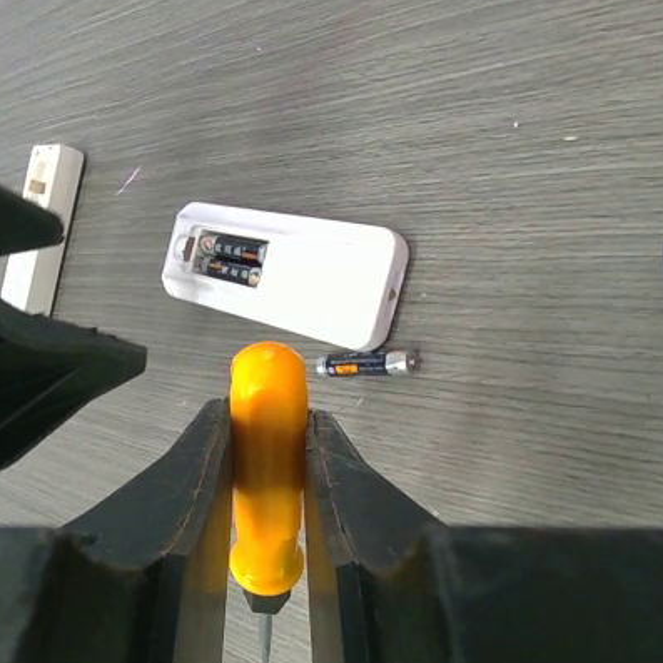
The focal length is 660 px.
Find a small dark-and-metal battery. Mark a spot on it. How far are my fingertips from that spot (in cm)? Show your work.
Where the fingertips would meet: at (269, 419), depth: about 14.9 cm
Small dark-and-metal battery: at (348, 364), depth: about 26.2 cm
Forward = object depth - fingertip depth = 26.2 - 14.9 = 11.3 cm
Right of the fingertips: about 2.9 cm
Down from the fingertips: about -0.8 cm
Total distance = sqrt(forward^2 + right^2 + down^2) = sqrt(11.3^2 + 2.9^2 + (-0.8)^2) = 11.7 cm
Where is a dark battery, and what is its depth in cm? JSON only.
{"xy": [221, 269], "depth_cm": 30.2}
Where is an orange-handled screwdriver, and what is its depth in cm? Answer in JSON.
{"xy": [269, 391], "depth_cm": 12.5}
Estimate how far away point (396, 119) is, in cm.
27.4
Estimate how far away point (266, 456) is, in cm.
13.2
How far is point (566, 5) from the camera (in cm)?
23.2
